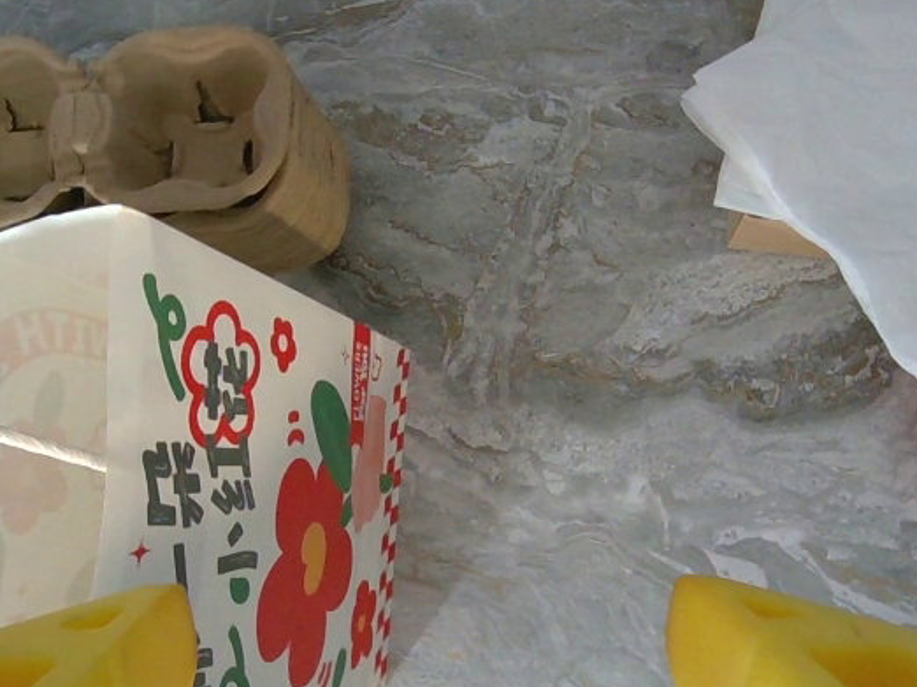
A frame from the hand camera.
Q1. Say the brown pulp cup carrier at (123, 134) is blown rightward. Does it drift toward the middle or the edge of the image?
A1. The middle

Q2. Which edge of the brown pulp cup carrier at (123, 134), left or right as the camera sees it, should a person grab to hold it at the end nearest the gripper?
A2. Right

